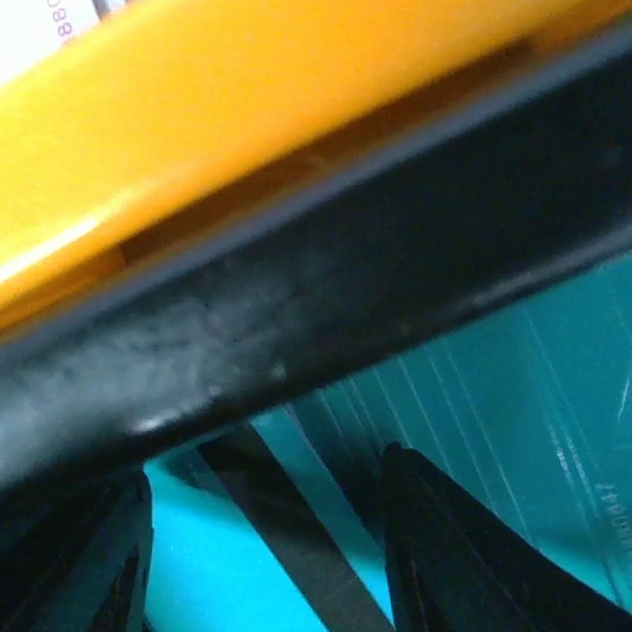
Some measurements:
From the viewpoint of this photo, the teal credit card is 9 cm away.
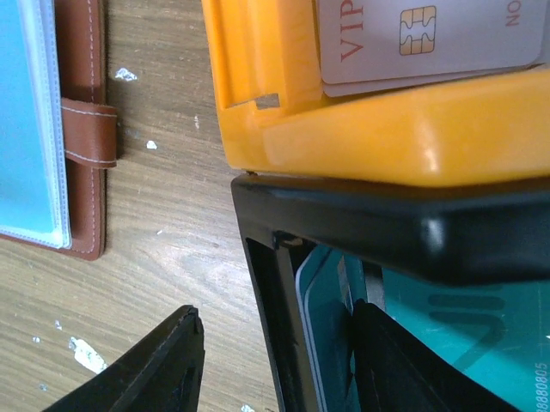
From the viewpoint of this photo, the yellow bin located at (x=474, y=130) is 3 cm away.
